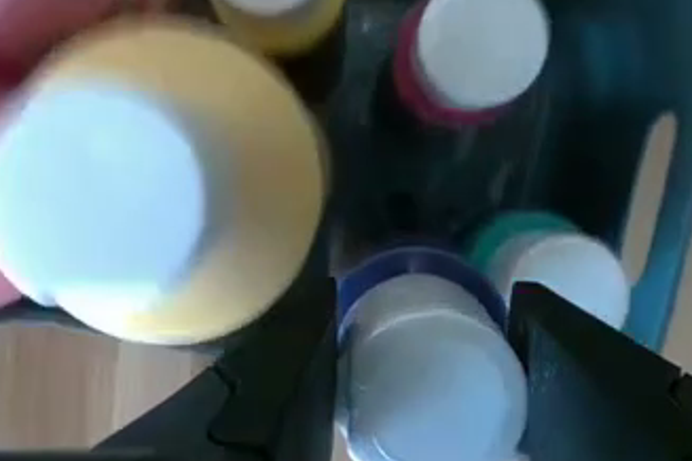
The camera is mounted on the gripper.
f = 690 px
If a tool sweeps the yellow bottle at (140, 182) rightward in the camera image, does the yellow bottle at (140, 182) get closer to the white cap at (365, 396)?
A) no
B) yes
B)
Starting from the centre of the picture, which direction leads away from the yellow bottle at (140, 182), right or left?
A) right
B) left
A)
